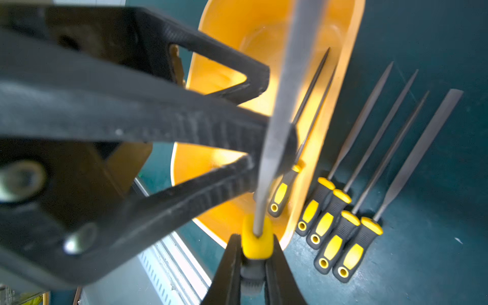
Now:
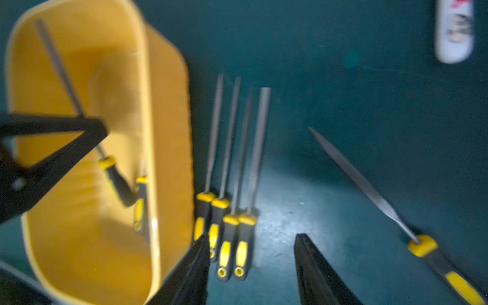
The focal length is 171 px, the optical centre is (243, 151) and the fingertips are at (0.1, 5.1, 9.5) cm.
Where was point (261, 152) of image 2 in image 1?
[419, 162]
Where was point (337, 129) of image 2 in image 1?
out of view
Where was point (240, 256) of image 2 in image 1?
[350, 257]
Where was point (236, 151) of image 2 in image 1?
[381, 150]
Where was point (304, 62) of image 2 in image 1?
out of view
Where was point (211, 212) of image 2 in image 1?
[330, 201]
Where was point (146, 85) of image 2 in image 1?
[346, 58]
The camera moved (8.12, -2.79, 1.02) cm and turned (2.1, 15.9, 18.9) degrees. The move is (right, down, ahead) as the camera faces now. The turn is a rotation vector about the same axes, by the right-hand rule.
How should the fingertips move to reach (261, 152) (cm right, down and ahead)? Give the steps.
In image 1: (419, 162)
Lens distortion: small
Without the rotation = (419, 162) rotated by (-2.1, -15.9, -18.9) degrees = (338, 126)
Parallax in x = 338 - 261 = 77 px
Pixels from centre = 338 - 243 = 95 px
Depth = (focal length * move right - pixels from centre * move ahead) / parallax = (171 * 8.12 - 95 * 1.02) / 77 = (1388.52 - 96.9) / 77 = 1291.62 / 77 = 16.8 cm
Right of the camera = (x - centre x) * depth / focal length = (261 - 243) * 16.8 / 171 = 1.8 cm
Down from the camera = (y - centre y) * depth / focal length = (152 - 151) * 16.8 / 171 = 0.1 cm
Offset = (right, down, depth) - fingertips = (1.8, 0.1, 16.8) - (0.1, 5.1, 9.5) = (1.7, -5.0, 7.3) cm
Would the fingertips close on that exact spot? no
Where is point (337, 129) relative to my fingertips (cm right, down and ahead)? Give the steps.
In image 1: out of view, so can't triangulate
Depth: about 15.2 cm
Right of the camera: about 8.3 cm
Down from the camera: about -1.8 cm
Offset = (right, down, depth) - fingertips = (8.3, -1.8, 15.2) - (0.1, 5.1, 9.5) = (8.2, -6.9, 5.7) cm
Would the fingertips close on that exact spot? no
